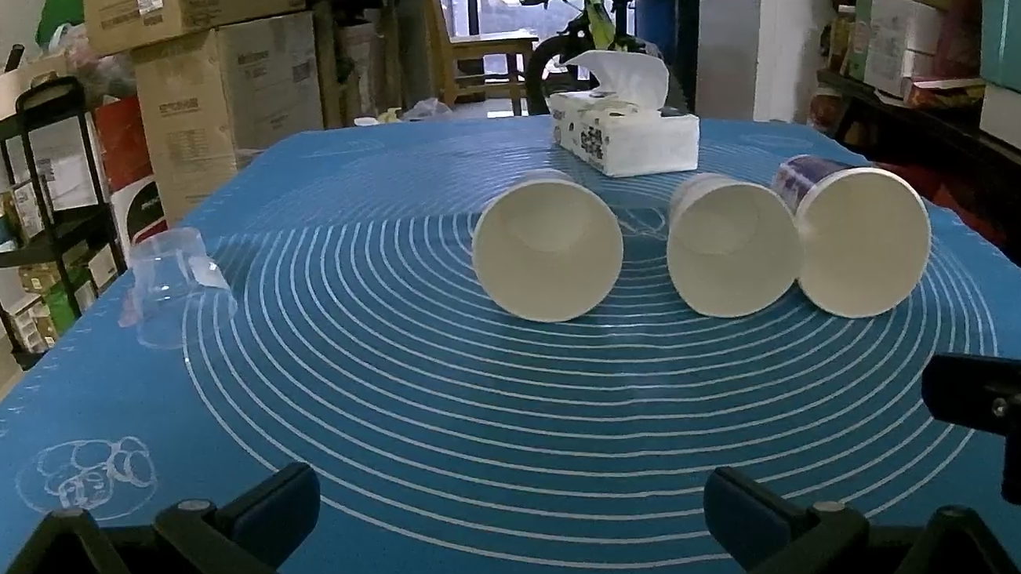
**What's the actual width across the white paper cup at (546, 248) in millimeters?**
For the white paper cup at (546, 248), the width is 70 mm.

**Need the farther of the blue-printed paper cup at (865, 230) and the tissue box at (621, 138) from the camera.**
Between the blue-printed paper cup at (865, 230) and the tissue box at (621, 138), the object deeper in the scene is the tissue box.

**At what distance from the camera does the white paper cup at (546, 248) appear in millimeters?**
The z-distance from the camera to the white paper cup at (546, 248) is 270 mm.

